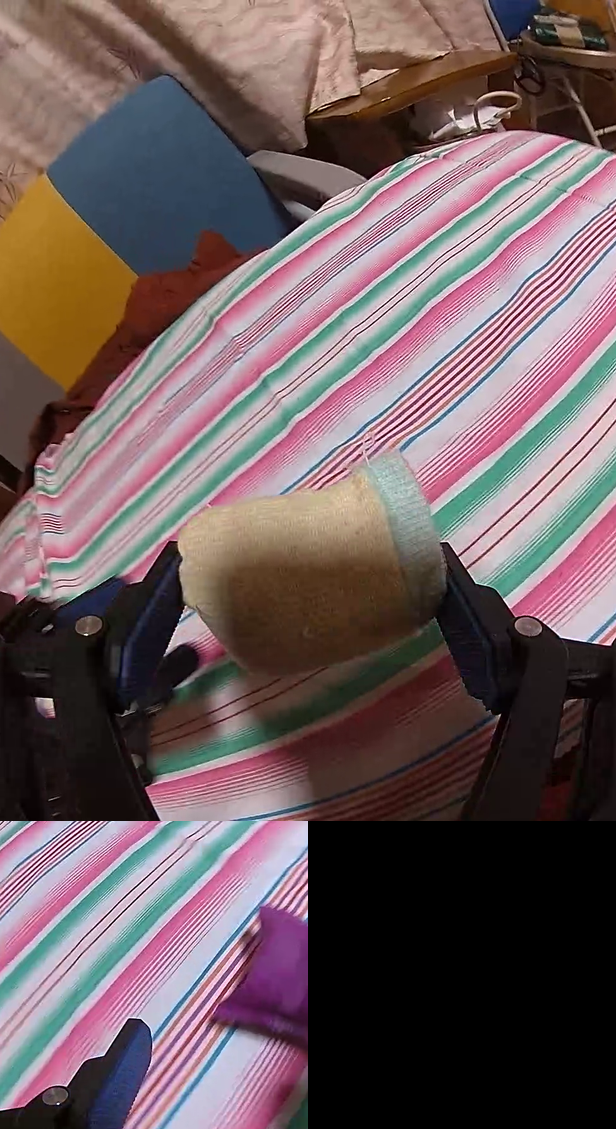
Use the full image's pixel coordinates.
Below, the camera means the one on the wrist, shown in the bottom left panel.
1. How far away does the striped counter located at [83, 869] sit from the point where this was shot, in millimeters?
252 mm
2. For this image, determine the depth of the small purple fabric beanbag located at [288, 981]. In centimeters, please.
15.7 cm
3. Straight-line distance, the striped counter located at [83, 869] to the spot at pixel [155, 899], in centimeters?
6.6 cm
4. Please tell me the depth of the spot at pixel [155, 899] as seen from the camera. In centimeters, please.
22.5 cm
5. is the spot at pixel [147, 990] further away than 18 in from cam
No
